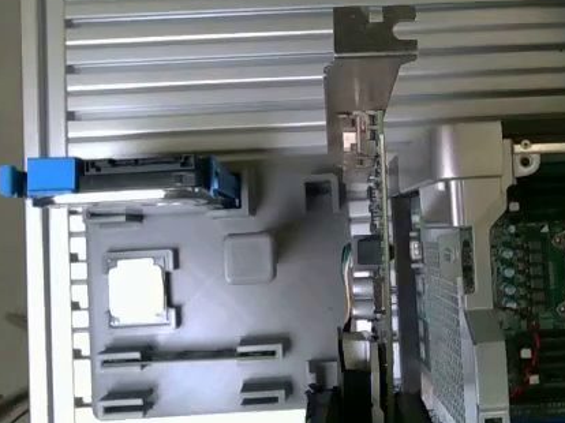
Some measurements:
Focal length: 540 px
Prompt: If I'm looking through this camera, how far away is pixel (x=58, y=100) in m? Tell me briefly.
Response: 0.471m, roughly.

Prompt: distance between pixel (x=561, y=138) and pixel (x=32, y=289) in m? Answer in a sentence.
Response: My estimate is 0.418m.

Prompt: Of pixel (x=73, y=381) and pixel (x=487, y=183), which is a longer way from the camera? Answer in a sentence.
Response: Pixel (x=73, y=381) is further away.

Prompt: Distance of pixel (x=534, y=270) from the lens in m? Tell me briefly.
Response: Roughly 0.417m from the viewpoint.

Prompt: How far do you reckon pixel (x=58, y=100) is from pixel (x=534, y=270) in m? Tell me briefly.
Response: ~0.422m

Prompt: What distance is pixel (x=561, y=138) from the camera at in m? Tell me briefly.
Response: Approximately 0.278m.

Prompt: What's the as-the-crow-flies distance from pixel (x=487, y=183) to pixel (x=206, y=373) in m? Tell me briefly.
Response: Approximately 0.281m.

